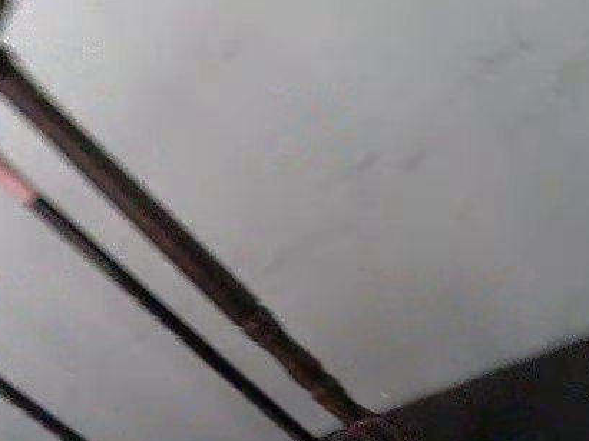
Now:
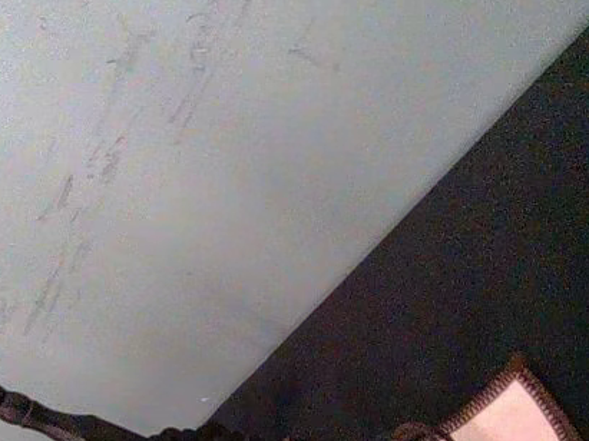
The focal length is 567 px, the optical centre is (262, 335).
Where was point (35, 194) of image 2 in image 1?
[330, 159]
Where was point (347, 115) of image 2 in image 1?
out of view
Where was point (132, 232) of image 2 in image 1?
[404, 223]
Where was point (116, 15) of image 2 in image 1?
[510, 11]
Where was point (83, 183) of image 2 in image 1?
[383, 164]
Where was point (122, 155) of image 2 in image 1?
[436, 149]
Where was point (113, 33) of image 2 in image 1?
[496, 29]
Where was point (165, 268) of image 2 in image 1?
[417, 266]
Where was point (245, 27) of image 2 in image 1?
out of view
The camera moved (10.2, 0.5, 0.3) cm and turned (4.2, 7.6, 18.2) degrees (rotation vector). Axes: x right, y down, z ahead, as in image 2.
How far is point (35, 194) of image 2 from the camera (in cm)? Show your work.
Match in image 1: (330, 159)
Lens distortion: small
With the camera's turn undone = (330, 159) rotated by (-4.2, -7.6, -18.2) degrees = (205, 203)
Disparity in x = 205 - 35 = 170 px
Pixels from centre = 205 - 262 = -57 px
Depth = (focal length * move right - pixels from centre * move ahead) / disparity = (567 * 10.2 - (-57) * 0.3) / 170 = (5783.4 - (-17.1)) / 170 = 5800.5 / 170 = 34.1 cm
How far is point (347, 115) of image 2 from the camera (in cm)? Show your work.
Match in image 1: out of view, so can't triangulate
Depth by eye ≈ 31.7 cm
